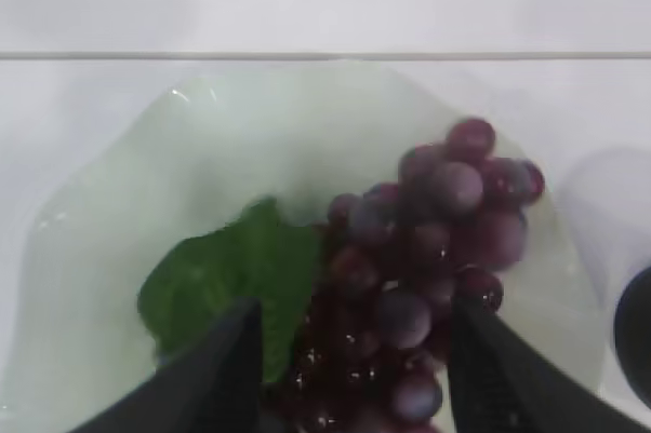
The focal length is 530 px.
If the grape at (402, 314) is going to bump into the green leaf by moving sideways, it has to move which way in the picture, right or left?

Left.

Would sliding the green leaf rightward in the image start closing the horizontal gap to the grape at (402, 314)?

Yes.

